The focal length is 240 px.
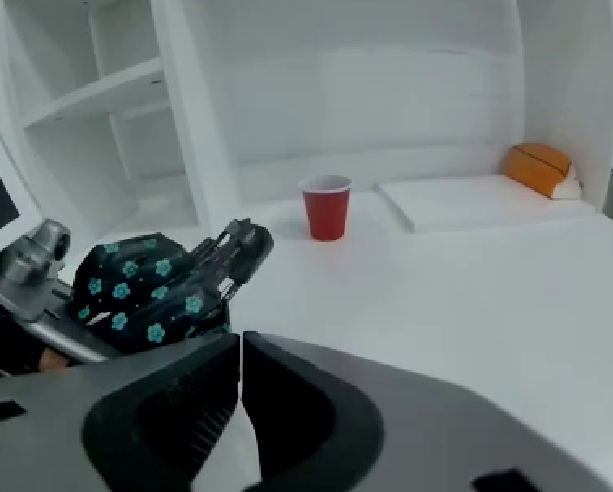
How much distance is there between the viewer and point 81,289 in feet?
0.28

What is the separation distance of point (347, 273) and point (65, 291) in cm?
27.1

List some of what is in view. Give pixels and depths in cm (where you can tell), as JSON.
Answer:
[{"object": "flat white board", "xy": [480, 198]}, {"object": "red cup", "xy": [328, 205], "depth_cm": 32.4}, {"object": "umbrella", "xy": [145, 288], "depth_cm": 9.2}]

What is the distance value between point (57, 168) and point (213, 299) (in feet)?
1.41

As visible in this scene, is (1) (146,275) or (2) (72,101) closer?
(1) (146,275)

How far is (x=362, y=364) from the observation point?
0.09 m

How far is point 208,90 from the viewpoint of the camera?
0.30m

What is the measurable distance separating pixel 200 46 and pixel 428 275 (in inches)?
17.04

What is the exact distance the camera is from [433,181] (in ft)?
1.73

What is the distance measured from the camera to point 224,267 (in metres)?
0.12

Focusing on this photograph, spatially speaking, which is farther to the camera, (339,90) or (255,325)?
(339,90)

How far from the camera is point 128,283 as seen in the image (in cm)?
8.8

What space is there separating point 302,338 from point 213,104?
0.34m

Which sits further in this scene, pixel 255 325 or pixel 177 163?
pixel 177 163

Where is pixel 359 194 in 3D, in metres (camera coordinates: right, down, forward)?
(0.112, -0.106, 0.516)

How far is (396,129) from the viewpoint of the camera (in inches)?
19.57

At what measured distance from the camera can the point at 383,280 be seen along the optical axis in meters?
0.28

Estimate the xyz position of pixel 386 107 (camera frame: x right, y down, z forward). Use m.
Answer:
(0.180, -0.279, 0.474)
